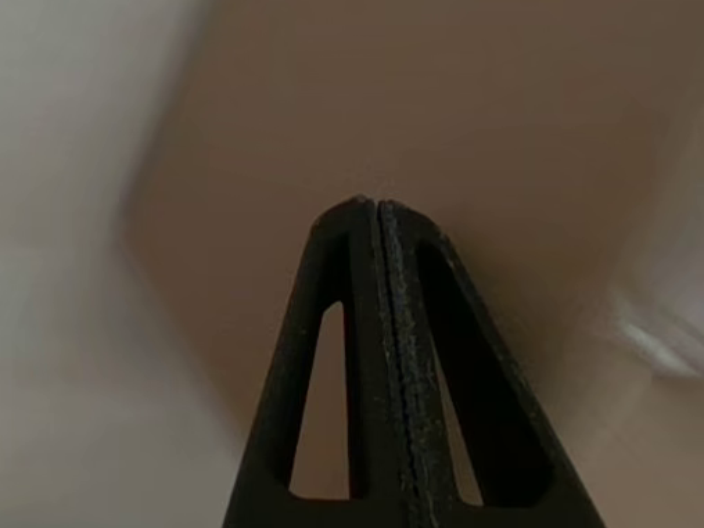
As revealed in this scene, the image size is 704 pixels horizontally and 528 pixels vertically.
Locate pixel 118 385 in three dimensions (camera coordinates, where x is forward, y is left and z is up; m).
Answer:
(0.223, 0.059, -0.031)

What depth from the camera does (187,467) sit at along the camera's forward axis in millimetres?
250

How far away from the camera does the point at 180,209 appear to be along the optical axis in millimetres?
181

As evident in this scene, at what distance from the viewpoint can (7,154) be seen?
0.581 feet

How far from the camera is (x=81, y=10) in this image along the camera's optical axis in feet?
0.56

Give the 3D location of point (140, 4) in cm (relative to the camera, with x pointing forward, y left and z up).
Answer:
(17.5, 4.2, 5.1)

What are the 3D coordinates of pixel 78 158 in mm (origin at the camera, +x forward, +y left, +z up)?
(186, 57, 22)

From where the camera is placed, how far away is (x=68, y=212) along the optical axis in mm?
191

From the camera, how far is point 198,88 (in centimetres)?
18.1

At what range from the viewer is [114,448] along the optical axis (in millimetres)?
233

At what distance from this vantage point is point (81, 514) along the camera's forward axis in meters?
0.24

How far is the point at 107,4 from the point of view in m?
0.17
